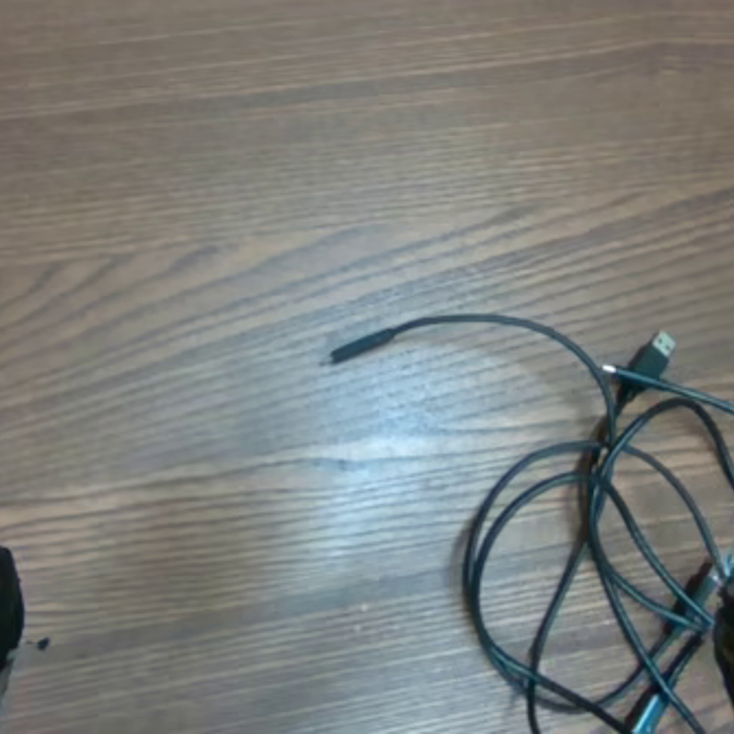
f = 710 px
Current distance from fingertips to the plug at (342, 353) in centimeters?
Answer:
Distance is 29.9 centimetres.
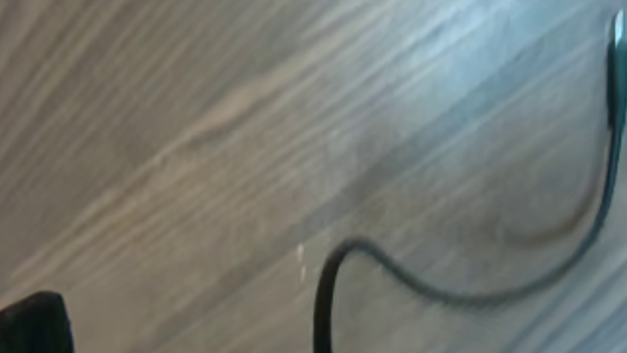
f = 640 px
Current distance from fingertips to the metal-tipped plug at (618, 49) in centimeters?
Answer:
Distance is 22.3 centimetres.
